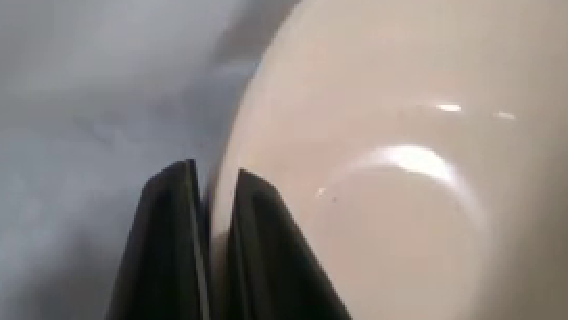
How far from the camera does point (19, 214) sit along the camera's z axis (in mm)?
685

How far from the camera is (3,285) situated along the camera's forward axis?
2.193 ft

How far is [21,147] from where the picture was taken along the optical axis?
2.285 feet

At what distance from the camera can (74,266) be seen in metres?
0.70

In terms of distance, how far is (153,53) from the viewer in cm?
50.7

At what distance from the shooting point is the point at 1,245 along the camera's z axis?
674 mm

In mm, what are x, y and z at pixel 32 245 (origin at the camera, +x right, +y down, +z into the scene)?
(-266, 90, 685)

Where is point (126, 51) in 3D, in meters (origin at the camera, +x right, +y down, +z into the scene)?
(-0.112, -0.077, 0.479)

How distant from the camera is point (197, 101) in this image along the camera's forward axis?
767 mm

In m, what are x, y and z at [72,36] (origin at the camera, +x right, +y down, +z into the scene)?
(-0.132, -0.077, 0.414)

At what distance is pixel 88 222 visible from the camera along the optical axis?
0.71m

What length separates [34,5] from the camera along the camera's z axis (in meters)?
0.35
